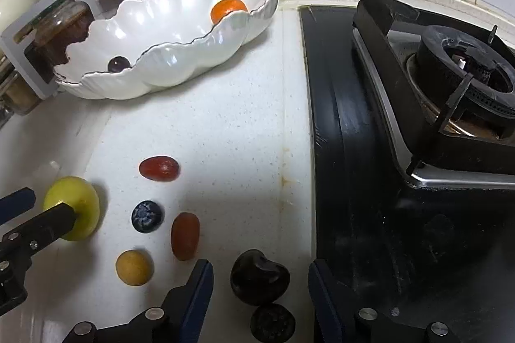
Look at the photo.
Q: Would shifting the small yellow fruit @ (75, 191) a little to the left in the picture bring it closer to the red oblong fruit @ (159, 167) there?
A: no
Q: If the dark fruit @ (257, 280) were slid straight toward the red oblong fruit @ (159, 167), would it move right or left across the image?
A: left
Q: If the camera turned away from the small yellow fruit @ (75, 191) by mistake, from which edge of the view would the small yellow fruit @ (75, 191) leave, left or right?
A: left
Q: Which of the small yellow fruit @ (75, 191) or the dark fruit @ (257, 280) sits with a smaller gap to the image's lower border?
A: the dark fruit
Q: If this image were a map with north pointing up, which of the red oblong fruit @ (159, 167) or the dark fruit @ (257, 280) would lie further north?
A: the red oblong fruit
